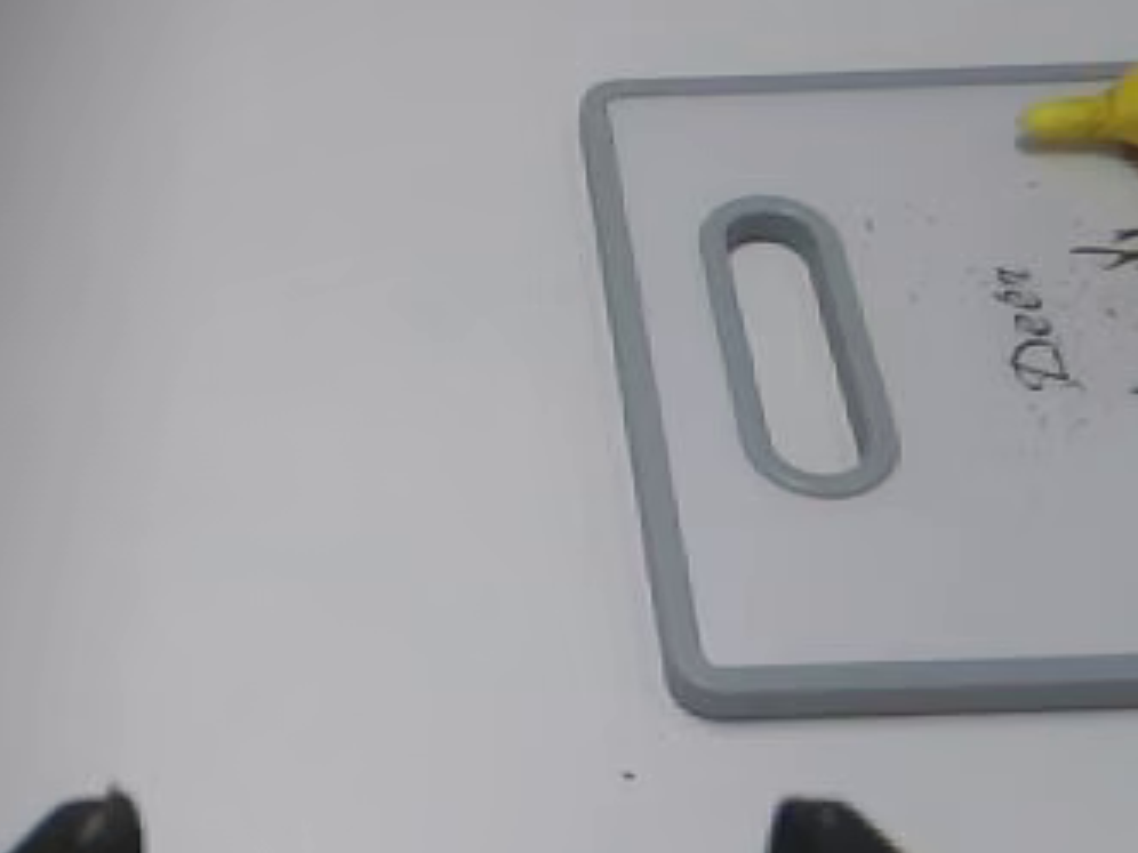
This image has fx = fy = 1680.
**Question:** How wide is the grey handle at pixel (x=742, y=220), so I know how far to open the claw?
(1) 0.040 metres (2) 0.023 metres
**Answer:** (1)

